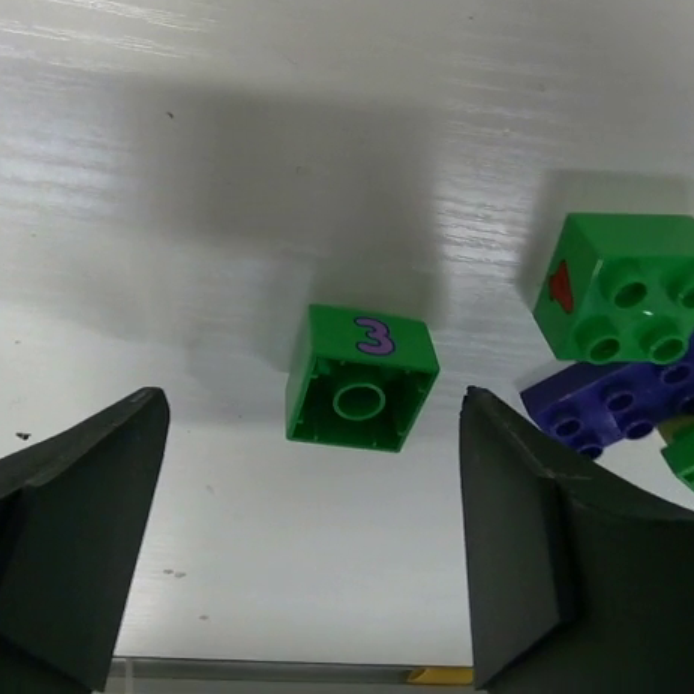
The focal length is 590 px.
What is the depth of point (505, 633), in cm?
10.3
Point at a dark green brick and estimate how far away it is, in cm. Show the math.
Location: (364, 370)
Edge pixels: (351, 445), (374, 312)
Apparent size = sqrt((374 - 351)**2 + (445 - 312)**2) = 135 px
Actual size ~ 3.6 cm
Depth = focal length * actual size / apparent size = 590 * 3.6 / 135 = 15.7 cm
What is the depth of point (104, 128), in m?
0.123
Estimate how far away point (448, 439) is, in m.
0.193
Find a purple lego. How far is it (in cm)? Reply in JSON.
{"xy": [591, 405], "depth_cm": 17.0}
